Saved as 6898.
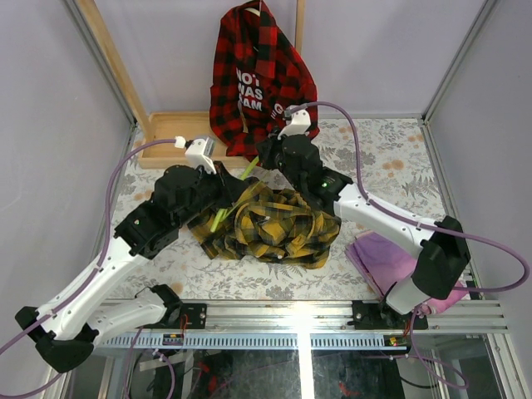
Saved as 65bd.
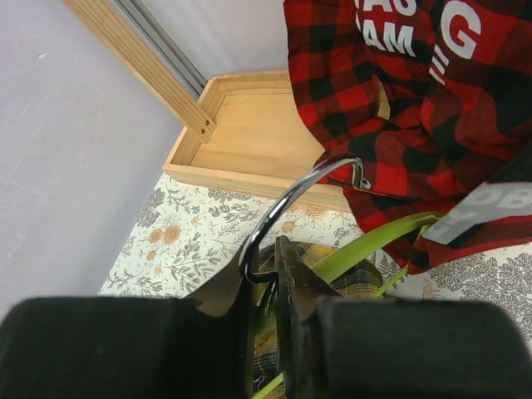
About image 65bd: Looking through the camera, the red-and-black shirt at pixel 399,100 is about 46.4 centimeters away.
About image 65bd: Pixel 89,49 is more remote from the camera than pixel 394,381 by 55.8 centimeters.
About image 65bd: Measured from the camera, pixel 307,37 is 45.7 centimeters away.
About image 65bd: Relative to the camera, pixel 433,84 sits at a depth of 26.4 centimeters.
